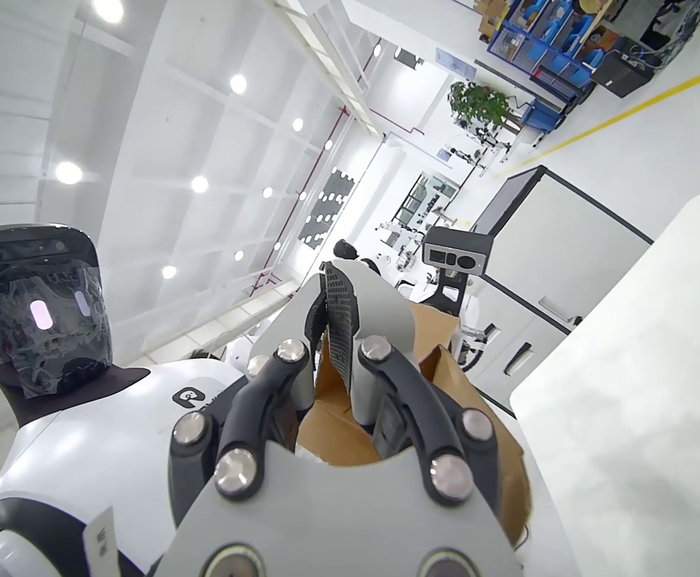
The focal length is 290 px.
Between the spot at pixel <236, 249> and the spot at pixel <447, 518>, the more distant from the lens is the spot at pixel <236, 249>.
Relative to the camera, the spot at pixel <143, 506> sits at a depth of 25 centimeters.
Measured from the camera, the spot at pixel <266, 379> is 8 centimeters away.
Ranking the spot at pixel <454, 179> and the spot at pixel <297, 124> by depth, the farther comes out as the spot at pixel <454, 179>.
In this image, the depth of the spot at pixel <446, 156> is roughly 642 centimeters.
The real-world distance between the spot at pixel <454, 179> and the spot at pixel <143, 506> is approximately 723 centimeters.
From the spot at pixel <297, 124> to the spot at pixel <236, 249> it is 280 centimeters.
